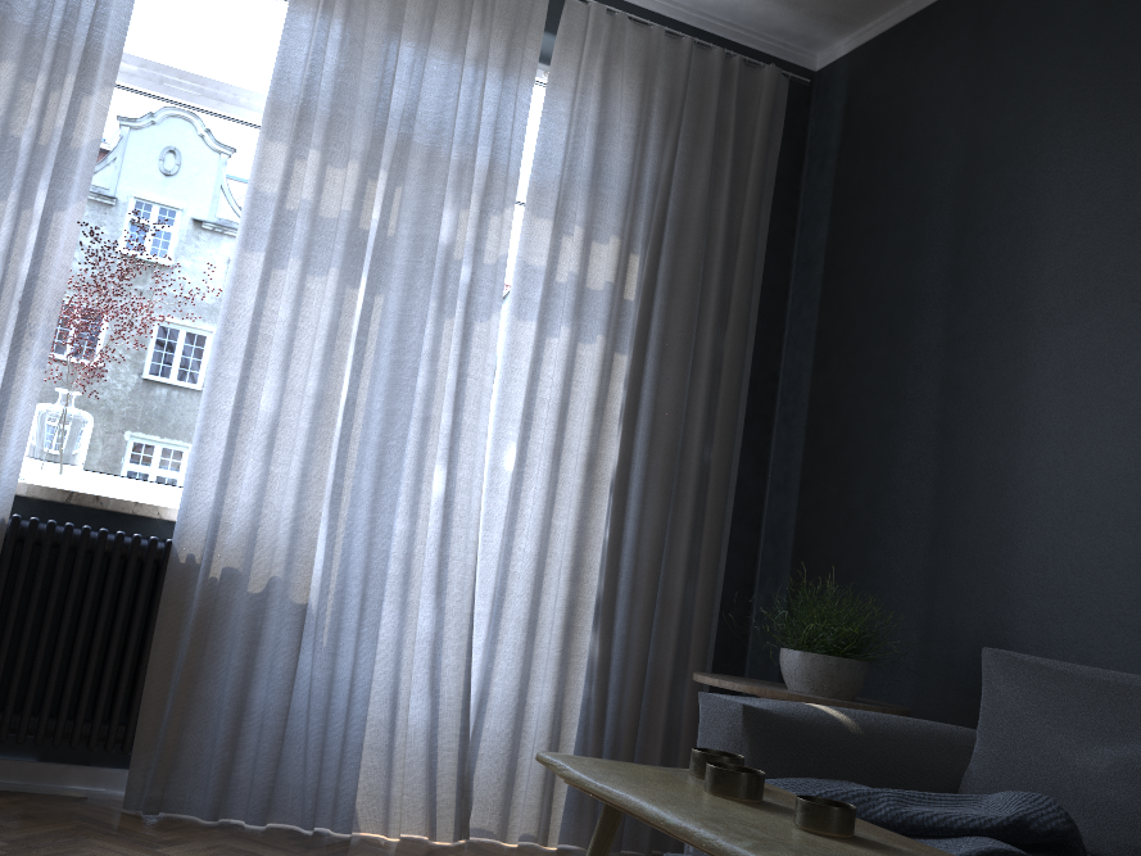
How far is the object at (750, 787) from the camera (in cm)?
137.2
